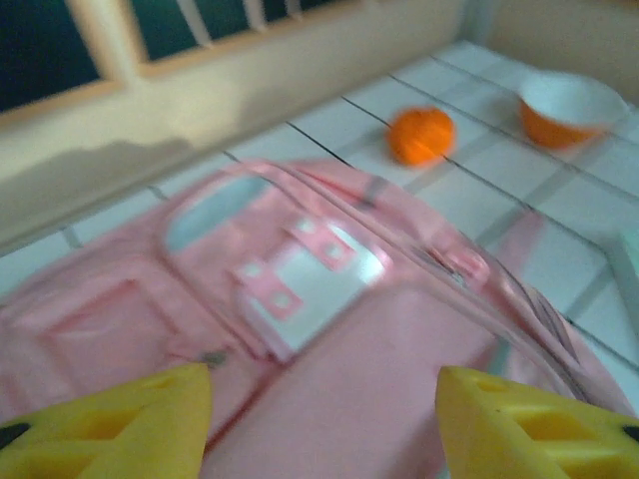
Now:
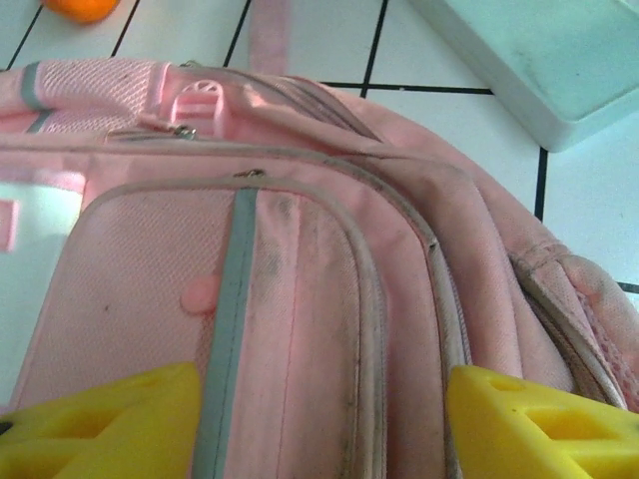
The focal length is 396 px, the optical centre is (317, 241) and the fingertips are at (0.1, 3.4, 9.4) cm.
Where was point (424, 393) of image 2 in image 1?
out of view
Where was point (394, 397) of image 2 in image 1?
out of view
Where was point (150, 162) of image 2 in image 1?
[431, 279]
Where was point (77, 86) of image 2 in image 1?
[398, 205]
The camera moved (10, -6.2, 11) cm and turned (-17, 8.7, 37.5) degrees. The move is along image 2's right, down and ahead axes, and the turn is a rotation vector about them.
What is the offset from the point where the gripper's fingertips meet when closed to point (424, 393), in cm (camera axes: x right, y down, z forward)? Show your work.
Match in image 1: out of view, so can't triangulate
Depth ≈ 11.8 cm
Right of the camera = (x − centre x) × depth ÷ focal length = (424 − 317) × 11.8 ÷ 396 = 3.2 cm
Down from the camera = (y − centre y) × depth ÷ focal length = (393 − 241) × 11.8 ÷ 396 = 4.5 cm
From the fingertips = (right, down, depth) − fingertips = (3.2, 4.5, 11.8) − (0.1, 3.4, 9.4) = (3.1, 1.1, 2.4) cm
Between the fingers? no
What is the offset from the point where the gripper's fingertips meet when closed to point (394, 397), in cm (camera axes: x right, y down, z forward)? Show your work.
Match in image 1: out of view, so can't triangulate
Depth ≈ 12.1 cm
Right of the camera = (x − centre x) × depth ÷ focal length = (394 − 317) × 12.1 ÷ 396 = 2.4 cm
Down from the camera = (y − centre y) × depth ÷ focal length = (397 − 241) × 12.1 ÷ 396 = 4.8 cm
From the fingertips = (right, down, depth) − fingertips = (2.4, 4.8, 12.1) − (0.1, 3.4, 9.4) = (2.3, 1.4, 2.7) cm
Between the fingers? no
